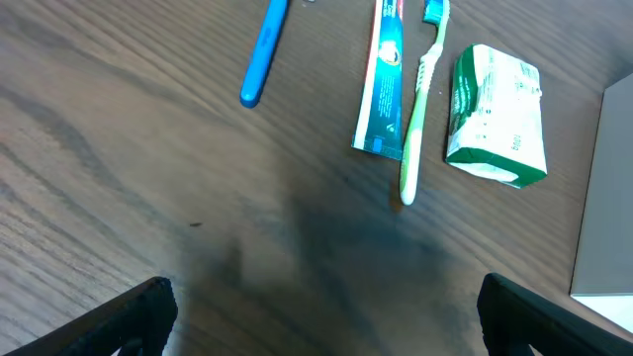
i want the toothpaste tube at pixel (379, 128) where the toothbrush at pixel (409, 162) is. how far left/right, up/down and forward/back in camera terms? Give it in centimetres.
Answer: right: 1.7 cm, down: 2.2 cm, back: 0.6 cm
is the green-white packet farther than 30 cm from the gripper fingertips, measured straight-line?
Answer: no
